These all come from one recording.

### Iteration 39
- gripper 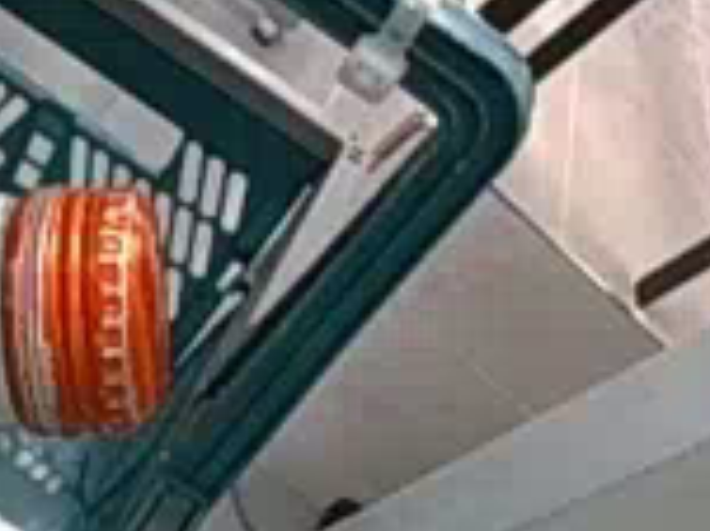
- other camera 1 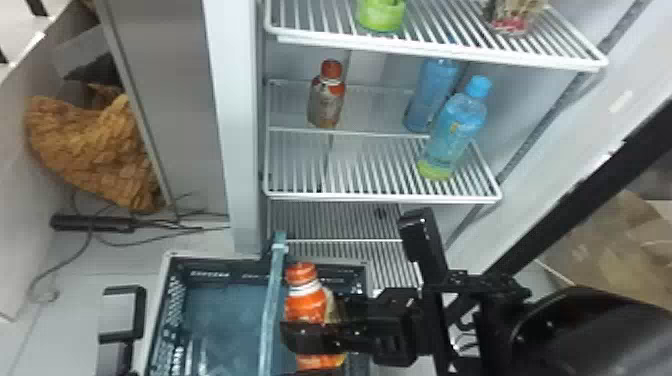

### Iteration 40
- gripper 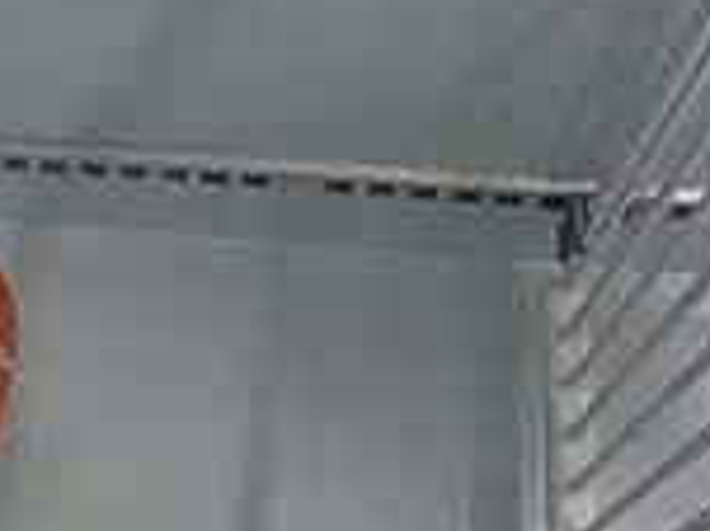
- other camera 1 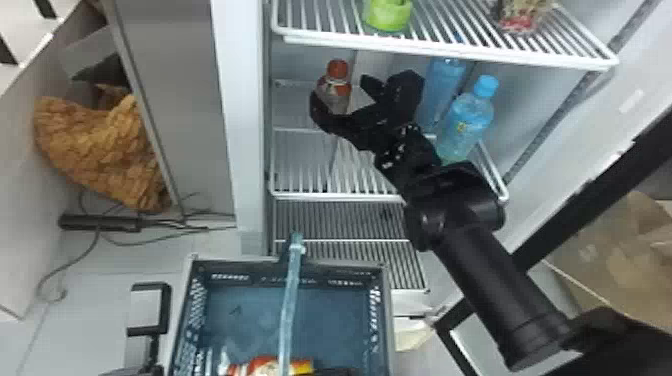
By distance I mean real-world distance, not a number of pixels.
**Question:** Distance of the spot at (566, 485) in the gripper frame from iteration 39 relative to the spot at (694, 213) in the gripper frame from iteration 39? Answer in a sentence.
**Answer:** A straight line from the spot at (694, 213) in the gripper frame from iteration 39 to the spot at (566, 485) in the gripper frame from iteration 39 would be 122.0cm long.

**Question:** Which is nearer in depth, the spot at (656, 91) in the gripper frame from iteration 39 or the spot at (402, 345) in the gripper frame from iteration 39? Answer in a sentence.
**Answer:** Of the spot at (656, 91) in the gripper frame from iteration 39 and the spot at (402, 345) in the gripper frame from iteration 39, the shallower in depth is the spot at (402, 345) in the gripper frame from iteration 39.

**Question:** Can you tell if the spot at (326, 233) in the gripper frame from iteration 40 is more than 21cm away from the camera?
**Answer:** yes

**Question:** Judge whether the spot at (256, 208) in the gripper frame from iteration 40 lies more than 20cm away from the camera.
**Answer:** yes

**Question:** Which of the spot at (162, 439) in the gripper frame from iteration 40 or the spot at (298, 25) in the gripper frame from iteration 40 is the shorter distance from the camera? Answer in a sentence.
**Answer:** In the comparison between the spot at (162, 439) in the gripper frame from iteration 40 and the spot at (298, 25) in the gripper frame from iteration 40, the closer to the camera is the spot at (298, 25) in the gripper frame from iteration 40.

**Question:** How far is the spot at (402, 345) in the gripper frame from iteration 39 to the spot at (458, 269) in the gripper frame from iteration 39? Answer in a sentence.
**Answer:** In the real scene, the spot at (402, 345) in the gripper frame from iteration 39 and the spot at (458, 269) in the gripper frame from iteration 39 are separated by 11.9cm, point to point.

